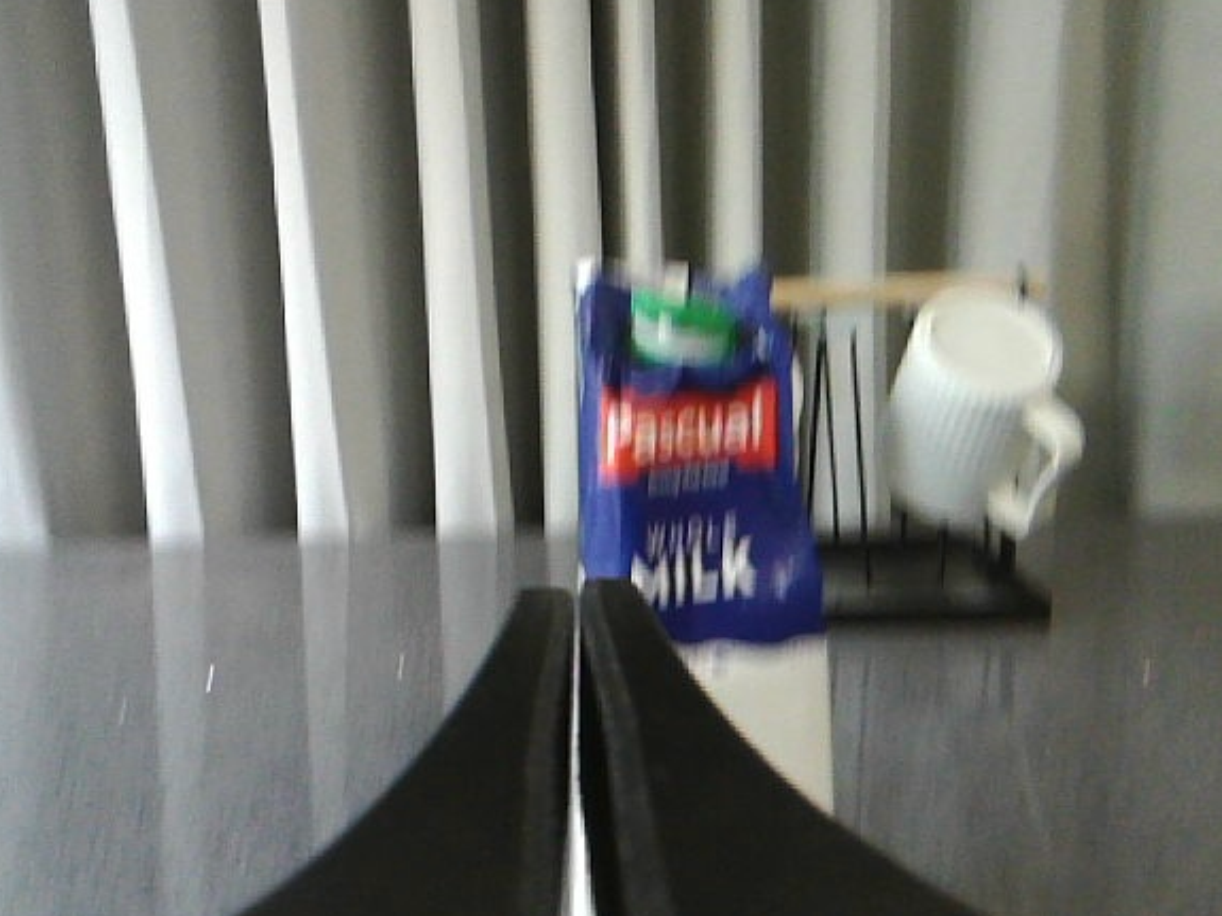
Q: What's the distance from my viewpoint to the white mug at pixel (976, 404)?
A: 533 mm
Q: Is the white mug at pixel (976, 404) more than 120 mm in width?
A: no
